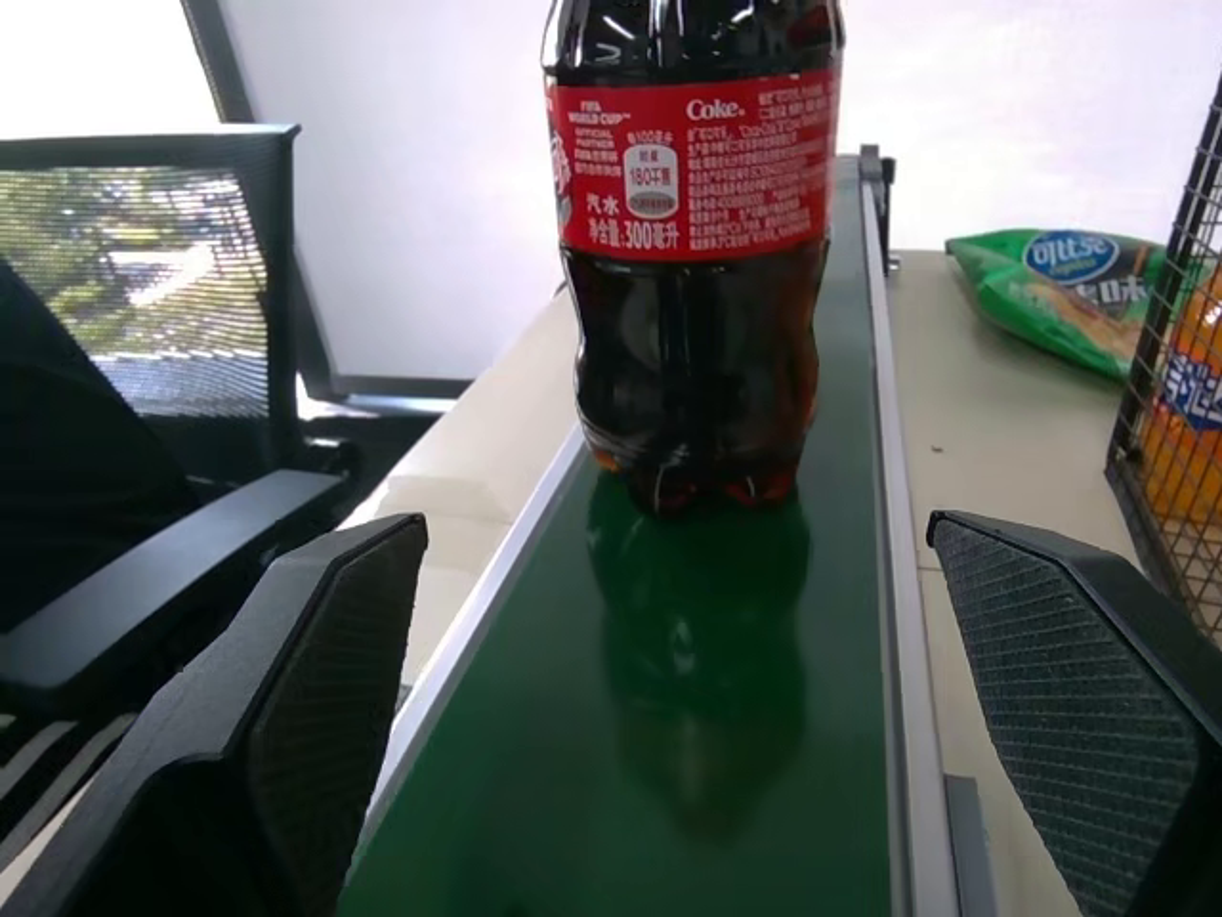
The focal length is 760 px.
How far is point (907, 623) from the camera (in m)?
0.153
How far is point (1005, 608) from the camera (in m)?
0.085
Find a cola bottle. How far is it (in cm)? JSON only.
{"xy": [690, 106], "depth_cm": 14.4}
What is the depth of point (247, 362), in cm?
76.8
